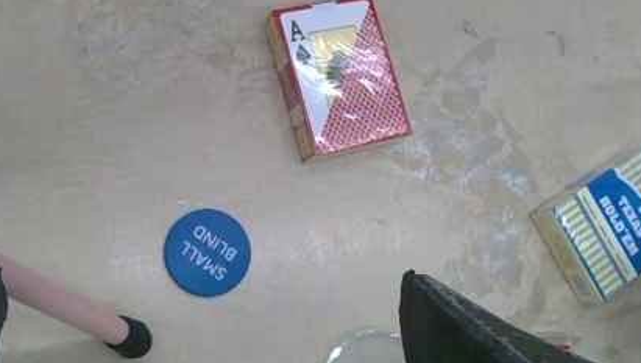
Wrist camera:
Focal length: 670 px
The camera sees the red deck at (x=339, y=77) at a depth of 396 millimetres.
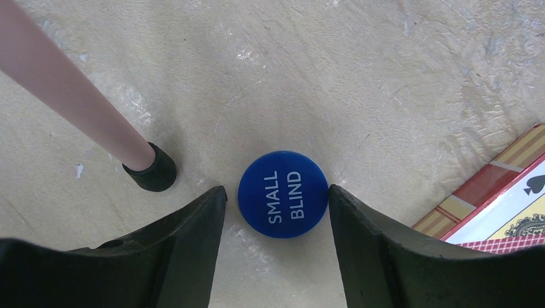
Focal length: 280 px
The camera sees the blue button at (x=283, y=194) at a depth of 144 millimetres.
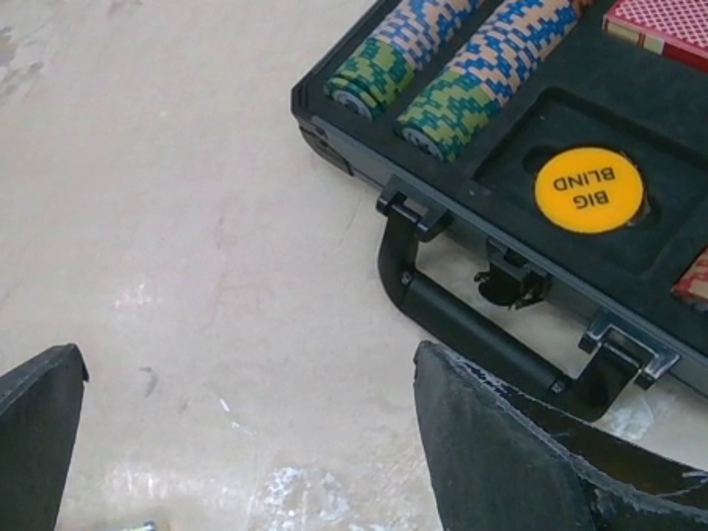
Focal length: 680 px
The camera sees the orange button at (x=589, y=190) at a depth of 356 millimetres.
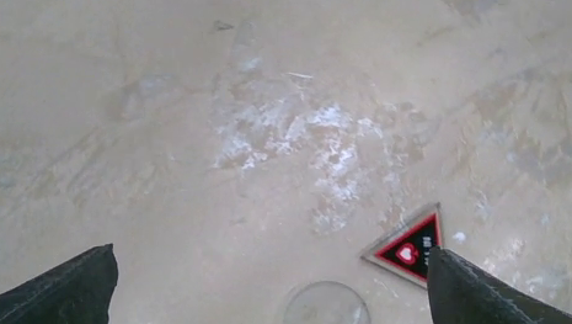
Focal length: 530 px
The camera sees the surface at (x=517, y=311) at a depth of 95 millimetres.
